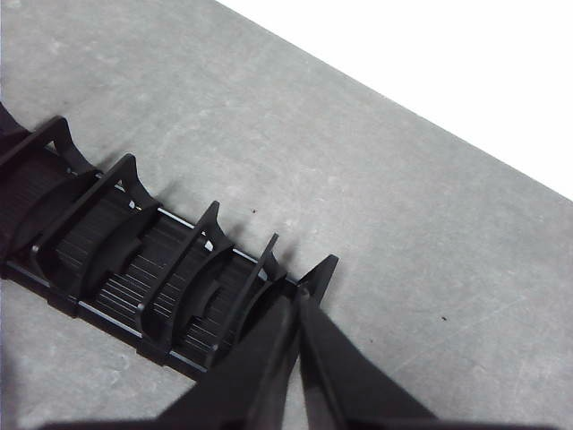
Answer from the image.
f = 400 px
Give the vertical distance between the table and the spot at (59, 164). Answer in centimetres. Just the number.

3.4

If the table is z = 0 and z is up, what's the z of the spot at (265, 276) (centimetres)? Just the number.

2.2

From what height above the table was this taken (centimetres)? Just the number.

34.4

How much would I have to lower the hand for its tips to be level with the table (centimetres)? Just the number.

23.1

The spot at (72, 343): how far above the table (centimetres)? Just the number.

0.0

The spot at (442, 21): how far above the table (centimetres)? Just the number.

12.1

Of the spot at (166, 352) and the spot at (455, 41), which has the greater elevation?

spot at (455, 41)

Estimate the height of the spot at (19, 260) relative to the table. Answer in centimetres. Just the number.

1.6

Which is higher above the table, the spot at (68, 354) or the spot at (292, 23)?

spot at (292, 23)

